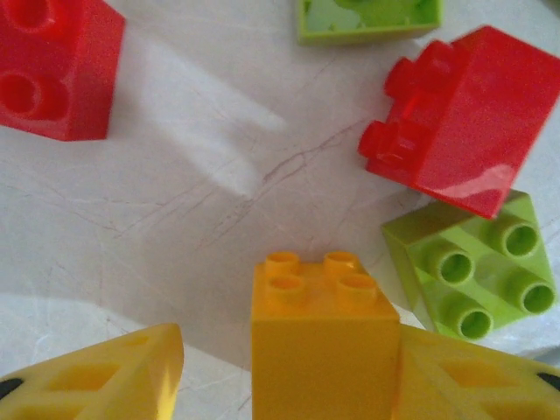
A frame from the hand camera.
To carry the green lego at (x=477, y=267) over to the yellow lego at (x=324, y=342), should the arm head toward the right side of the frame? no
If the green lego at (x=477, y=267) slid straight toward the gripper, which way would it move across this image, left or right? left
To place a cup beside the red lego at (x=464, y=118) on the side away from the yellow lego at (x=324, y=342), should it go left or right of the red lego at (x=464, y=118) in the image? right
